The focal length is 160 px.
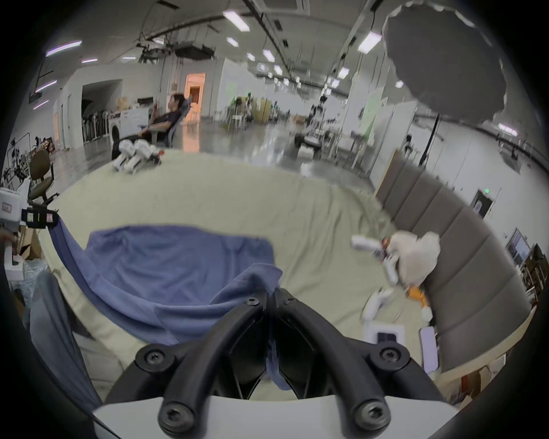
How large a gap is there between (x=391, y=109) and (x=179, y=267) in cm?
396.9

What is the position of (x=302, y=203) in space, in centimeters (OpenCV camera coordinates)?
(12.5, -7.5, 72.3)

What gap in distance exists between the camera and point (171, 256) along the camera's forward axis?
375 millimetres

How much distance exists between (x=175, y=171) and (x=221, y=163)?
29.2 centimetres

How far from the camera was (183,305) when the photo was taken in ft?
0.856

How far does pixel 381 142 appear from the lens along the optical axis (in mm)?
2608

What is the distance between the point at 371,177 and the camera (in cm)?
290.5

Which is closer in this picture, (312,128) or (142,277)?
(142,277)

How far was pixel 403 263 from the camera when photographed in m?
0.430

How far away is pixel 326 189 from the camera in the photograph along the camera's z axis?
35.63 inches

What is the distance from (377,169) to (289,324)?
3402mm

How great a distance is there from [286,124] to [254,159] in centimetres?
446.7

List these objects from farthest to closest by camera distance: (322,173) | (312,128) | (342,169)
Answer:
(312,128) → (342,169) → (322,173)

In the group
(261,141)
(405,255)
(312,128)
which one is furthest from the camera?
(261,141)

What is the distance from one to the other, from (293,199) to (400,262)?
0.522 metres

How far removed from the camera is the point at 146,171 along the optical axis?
714 millimetres

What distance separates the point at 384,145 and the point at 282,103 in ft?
16.159

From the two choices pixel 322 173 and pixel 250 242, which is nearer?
pixel 250 242

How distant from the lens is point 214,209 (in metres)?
0.570

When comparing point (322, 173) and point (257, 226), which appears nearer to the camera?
point (257, 226)

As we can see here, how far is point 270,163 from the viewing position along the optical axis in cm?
260.7

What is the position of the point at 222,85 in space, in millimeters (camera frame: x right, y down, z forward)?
(-2145, -5489, 4881)

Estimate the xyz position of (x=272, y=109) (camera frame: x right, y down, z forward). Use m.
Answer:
(-0.114, -4.564, 5.749)
